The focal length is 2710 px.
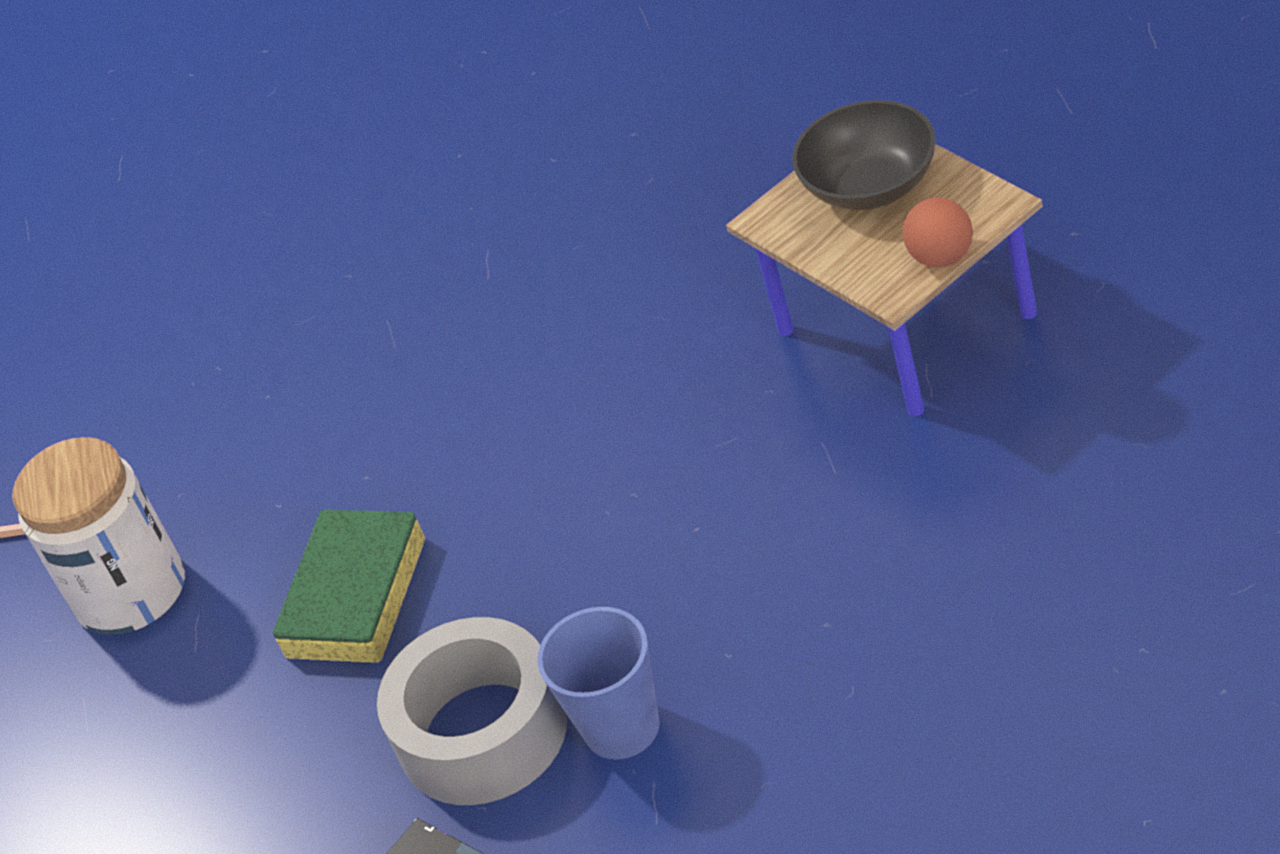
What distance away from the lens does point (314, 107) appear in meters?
2.198

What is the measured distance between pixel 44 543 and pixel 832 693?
1.729 feet

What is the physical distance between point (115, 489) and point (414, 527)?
0.200m

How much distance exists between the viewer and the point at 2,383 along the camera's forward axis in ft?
6.739

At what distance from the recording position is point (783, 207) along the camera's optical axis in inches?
71.96

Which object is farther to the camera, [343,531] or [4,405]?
[4,405]

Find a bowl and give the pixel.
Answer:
(864, 154)

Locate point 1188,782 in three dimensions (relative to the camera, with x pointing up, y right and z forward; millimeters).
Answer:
(-206, 318, 1570)

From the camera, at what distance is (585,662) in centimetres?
168.1

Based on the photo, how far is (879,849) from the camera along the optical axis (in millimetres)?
1588

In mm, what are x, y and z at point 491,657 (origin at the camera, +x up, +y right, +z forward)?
(-146, -94, 1718)

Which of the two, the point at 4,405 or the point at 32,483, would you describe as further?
the point at 4,405

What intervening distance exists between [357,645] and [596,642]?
18.1 centimetres

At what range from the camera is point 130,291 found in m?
2.093

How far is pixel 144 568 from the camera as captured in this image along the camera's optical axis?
1.813m

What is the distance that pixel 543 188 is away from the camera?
6.768 ft

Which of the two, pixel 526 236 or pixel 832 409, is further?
pixel 526 236

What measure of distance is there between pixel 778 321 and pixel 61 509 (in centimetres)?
50.4

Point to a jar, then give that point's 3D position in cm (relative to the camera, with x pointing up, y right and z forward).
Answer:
[98,536], at (-7.2, -35.4, 177.4)
